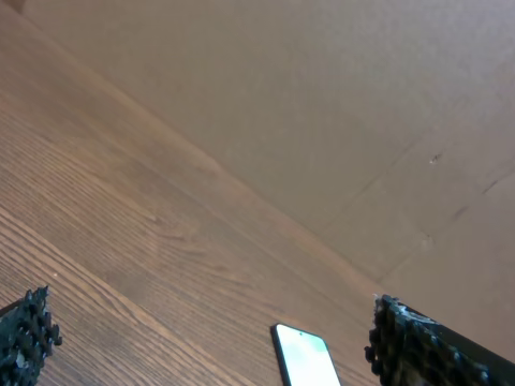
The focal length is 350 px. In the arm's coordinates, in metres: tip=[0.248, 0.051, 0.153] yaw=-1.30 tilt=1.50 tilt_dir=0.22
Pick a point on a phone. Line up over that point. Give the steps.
Phone: pixel (304, 355)
Spot straight below the gripper: below the image
Offset right in the image ≈ 0.220 m
Offset up in the image ≈ 0.159 m
Image right, in the arm's axes = (cos(yaw), sin(yaw)) = (cos(-1.30), sin(-1.30)) = (0.267, -0.964)
Image up, in the arm's axes = (-sin(yaw), cos(yaw)) = (0.964, 0.267)
Move = offset right × image right + offset up × image up = 0.220 × (0.267, -0.964) + 0.159 × (0.964, 0.267) = (0.212, -0.170) m
New position = tip + move = (0.248, 0.051) + (0.212, -0.170) = (0.460, -0.119) m
Length of the move = √(0.212² + (-0.170)²) = 0.272 m
Lined up to begin with (within 0.02 m)? 0.272 ≥ 0.02, so no
